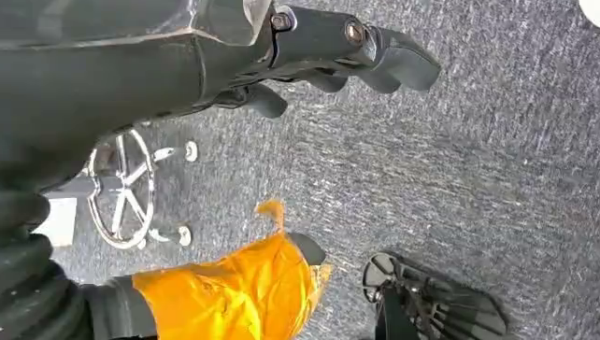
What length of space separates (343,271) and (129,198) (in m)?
0.643

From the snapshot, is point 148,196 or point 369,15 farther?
point 148,196

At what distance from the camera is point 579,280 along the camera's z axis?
1.586 ft

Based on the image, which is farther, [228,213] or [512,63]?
[228,213]

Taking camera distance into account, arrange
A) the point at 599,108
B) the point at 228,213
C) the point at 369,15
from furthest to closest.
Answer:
the point at 228,213 → the point at 369,15 → the point at 599,108

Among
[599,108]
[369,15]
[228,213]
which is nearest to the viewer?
[599,108]

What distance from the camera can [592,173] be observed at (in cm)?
47.5

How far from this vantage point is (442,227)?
601 millimetres

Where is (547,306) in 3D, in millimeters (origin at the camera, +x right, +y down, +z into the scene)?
(340, 188, 508)

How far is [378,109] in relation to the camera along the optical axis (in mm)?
668

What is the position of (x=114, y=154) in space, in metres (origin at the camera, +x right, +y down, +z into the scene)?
(-0.494, -0.039, 1.127)

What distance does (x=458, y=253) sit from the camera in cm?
58.6

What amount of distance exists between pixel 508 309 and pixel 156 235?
84.6 centimetres

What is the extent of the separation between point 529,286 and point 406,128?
11.73 inches

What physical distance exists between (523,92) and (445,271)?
0.286 meters

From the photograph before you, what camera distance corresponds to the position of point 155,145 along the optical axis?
1.044 meters

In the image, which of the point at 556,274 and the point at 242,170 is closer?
the point at 556,274

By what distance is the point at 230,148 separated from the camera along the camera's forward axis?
2.918 ft

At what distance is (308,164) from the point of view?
30.01 inches

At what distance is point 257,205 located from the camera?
852 mm

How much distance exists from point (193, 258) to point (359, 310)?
1.517 ft

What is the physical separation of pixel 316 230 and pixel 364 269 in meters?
0.127

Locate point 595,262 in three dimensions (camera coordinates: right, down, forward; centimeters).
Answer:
(38.2, 11.8, 47.2)
